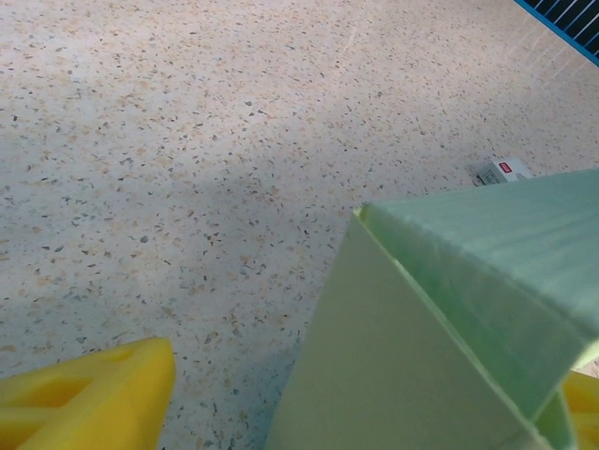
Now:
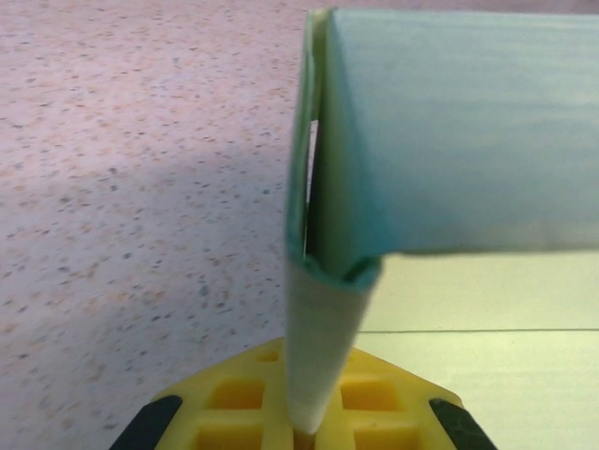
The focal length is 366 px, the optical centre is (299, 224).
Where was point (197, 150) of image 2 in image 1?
[34, 199]
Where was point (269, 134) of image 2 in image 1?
[130, 160]
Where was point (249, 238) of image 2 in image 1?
[136, 307]
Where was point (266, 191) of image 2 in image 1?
[143, 239]
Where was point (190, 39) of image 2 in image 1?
out of view
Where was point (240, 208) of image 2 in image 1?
[114, 270]
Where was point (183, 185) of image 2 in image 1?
[26, 255]
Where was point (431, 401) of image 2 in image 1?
on the gripper
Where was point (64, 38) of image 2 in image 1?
out of view
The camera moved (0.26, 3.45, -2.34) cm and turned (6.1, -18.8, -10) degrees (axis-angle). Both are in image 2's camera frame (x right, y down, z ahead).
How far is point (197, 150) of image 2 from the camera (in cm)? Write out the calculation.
Match in image 1: (34, 199)
Lens distortion: small
With the camera's turn undone = (34, 199) rotated by (-6.1, 18.8, 10) degrees = (191, 210)
Parallax in y = 210 - 150 = 60 px
Pixels from centre = 210 - 224 = -14 px
Depth = (focal length * move down - pixels from centre * move ahead) / parallax = (366 * 3.45 - (-14) * (-2.34)) / 60 = (1262.7 - 32.76) / 60 = 1229.94 / 60 = 20.5 cm
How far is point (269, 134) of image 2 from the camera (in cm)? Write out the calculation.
Match in image 1: (130, 160)
Lens distortion: small
With the camera's turn undone = (130, 160) rotated by (-6.1, 18.8, 10) degrees = (270, 188)
Parallax in y = 188 - 134 = 54 px
Pixels from centre = 188 - 224 = -36 px
Depth = (focal length * move down - pixels from centre * move ahead) / parallax = (366 * 3.45 - (-36) * (-2.34)) / 54 = (1262.7 - 84.24) / 54 = 1178.46 / 54 = 21.8 cm
